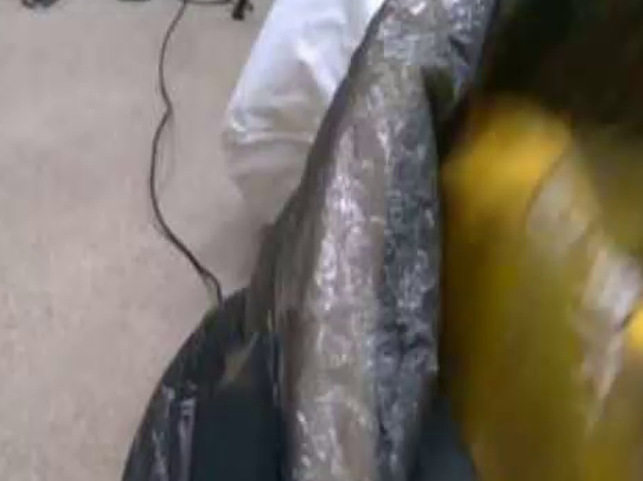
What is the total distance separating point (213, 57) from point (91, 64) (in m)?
0.261

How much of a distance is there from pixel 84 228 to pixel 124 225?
0.058 m

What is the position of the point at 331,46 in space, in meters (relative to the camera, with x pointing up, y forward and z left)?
(0.164, 0.807, -0.009)

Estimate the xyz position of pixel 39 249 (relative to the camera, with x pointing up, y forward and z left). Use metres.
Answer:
(-0.008, 0.919, 0.393)

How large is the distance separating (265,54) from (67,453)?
16.68 inches

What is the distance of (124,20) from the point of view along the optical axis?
157.4 centimetres

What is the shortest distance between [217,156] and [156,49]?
403mm

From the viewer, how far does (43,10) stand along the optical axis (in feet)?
5.116

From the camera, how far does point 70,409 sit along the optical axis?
2.364 feet

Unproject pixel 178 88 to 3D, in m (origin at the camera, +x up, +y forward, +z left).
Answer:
(0.224, 1.358, 0.284)

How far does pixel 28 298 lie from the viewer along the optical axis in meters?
0.838

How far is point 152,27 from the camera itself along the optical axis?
5.154ft

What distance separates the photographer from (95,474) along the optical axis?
0.665m

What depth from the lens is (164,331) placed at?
0.839m

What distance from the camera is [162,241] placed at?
3.214ft

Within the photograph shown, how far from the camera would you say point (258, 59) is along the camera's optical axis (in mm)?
859
